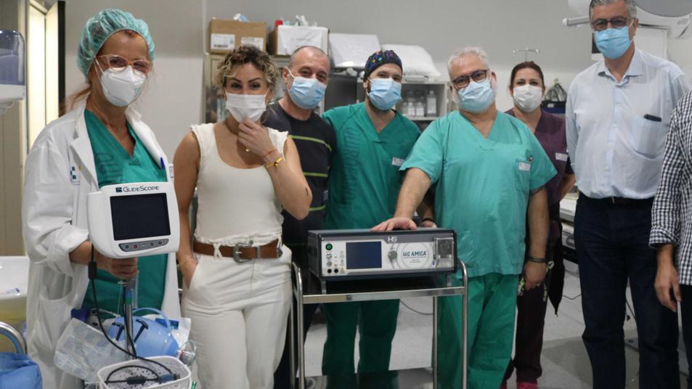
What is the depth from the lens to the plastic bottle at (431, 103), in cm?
547.3
